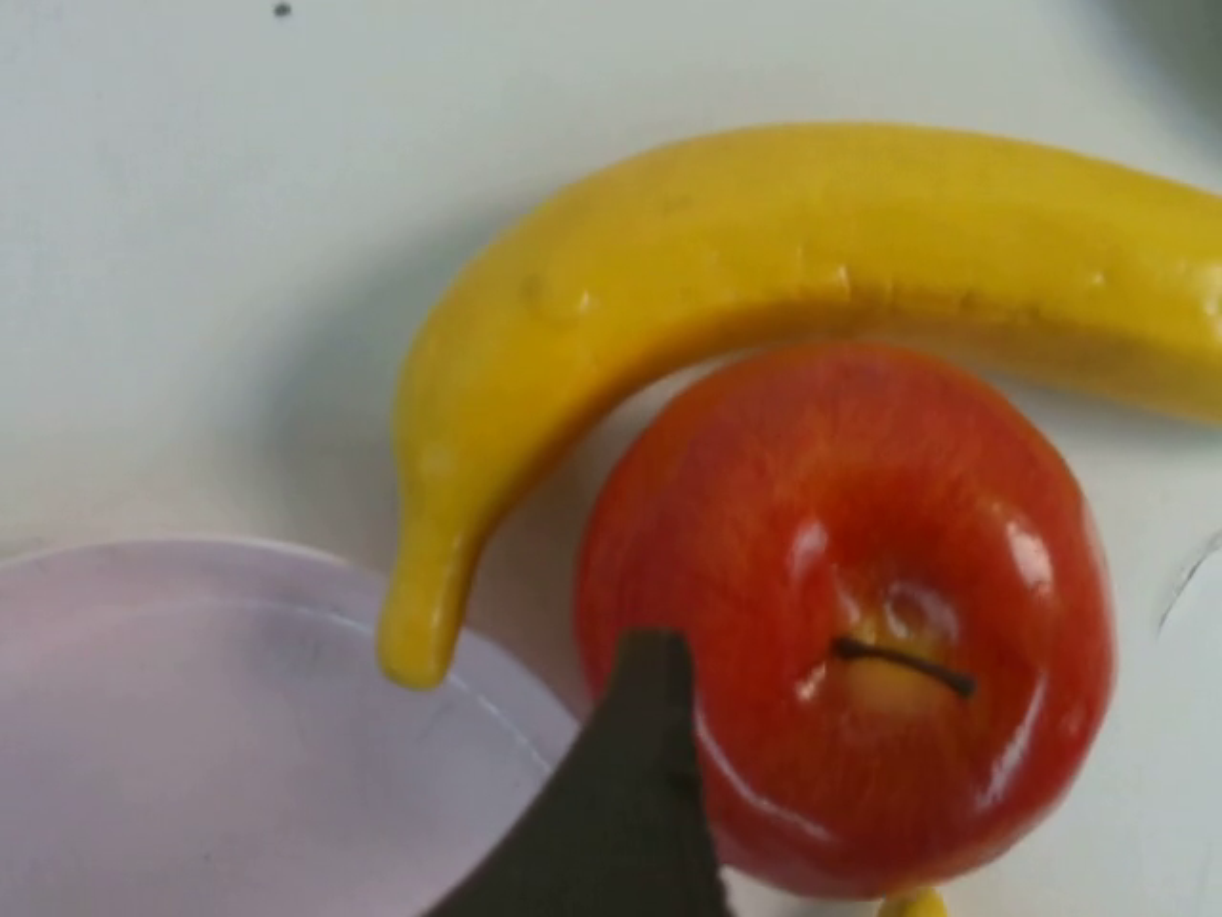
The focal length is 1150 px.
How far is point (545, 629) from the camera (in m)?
0.223
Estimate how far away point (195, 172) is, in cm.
23.5
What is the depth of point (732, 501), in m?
0.152
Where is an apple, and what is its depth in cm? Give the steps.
Position in the image: (863, 539)
Edge pixels: (686, 392), (1026, 831)
Size in pixels = √((1026 − 686)² + (831 − 392)²) = 555 px
True size ≈ 7.4 cm
Depth = focal length × true size ÷ size in pixels = 1150 × 7.4 ÷ 555 = 15.3 cm
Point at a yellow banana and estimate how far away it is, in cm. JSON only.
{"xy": [1051, 266], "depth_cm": 18.5}
